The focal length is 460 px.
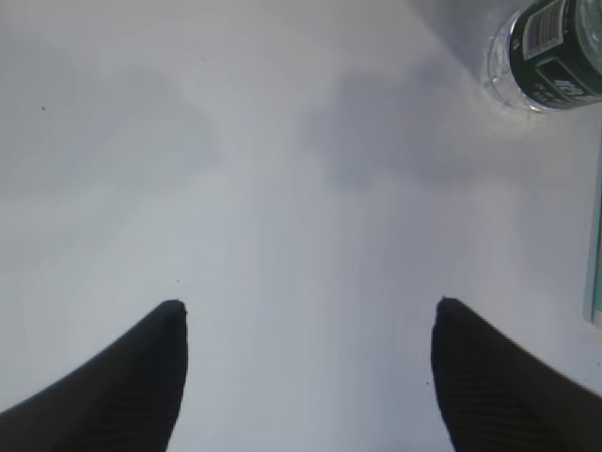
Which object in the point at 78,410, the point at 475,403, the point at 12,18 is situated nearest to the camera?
the point at 78,410

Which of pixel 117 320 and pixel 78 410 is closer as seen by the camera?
pixel 78 410

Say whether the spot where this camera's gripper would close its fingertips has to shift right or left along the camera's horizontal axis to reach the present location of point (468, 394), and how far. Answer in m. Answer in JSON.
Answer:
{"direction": "right", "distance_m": 0.033}

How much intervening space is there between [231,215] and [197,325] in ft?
0.216

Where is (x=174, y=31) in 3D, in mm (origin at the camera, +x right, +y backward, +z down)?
(-69, -254, -97)

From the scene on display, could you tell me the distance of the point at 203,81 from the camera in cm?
25.6

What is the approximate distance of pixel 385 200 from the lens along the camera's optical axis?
0.269m

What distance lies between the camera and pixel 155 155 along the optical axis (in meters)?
0.257

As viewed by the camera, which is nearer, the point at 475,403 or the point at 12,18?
the point at 475,403

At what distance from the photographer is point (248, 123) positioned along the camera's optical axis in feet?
0.852

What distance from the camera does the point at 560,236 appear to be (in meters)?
0.279

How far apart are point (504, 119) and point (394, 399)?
0.581 feet

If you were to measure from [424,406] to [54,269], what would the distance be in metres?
0.227

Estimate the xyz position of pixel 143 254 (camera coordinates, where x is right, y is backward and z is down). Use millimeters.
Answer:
(-88, -259, 25)

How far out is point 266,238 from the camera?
26.4cm

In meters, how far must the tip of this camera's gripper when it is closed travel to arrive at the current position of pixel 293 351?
0.158

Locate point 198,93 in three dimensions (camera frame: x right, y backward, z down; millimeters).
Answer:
(-57, -256, -64)

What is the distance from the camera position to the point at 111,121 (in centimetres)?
25.4

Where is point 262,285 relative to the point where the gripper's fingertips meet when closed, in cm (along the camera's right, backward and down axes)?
(-2.4, -14.5, 1.2)

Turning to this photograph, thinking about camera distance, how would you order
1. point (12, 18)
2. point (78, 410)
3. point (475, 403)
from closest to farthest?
point (78, 410)
point (475, 403)
point (12, 18)

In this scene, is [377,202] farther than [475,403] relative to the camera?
Yes

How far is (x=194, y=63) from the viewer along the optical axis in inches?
10.05

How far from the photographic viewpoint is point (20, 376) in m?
0.258

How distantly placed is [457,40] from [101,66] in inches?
7.82

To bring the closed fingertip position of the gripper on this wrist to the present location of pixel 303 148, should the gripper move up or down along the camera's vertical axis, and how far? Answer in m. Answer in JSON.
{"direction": "up", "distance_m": 0.067}

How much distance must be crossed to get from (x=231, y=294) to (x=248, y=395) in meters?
0.060

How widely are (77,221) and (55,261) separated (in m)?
0.025
